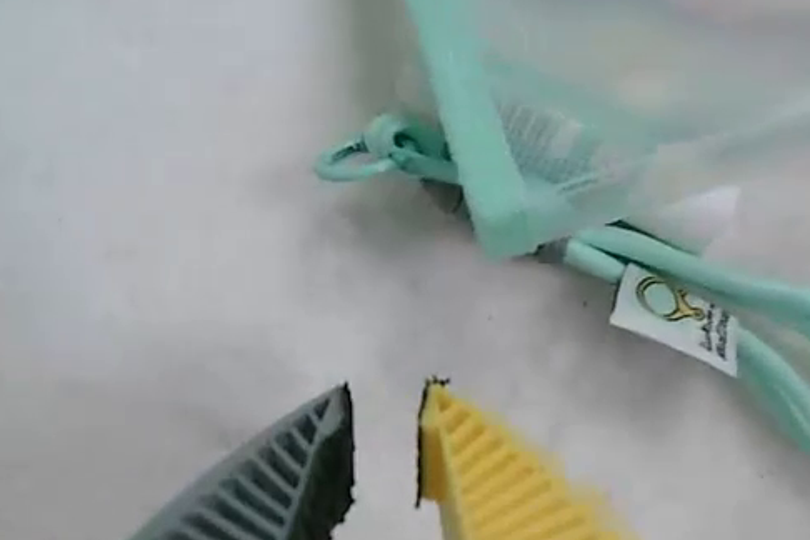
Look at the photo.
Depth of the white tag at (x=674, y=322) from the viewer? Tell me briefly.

The estimated depth of the white tag at (x=674, y=322) from the camera is 173 mm.

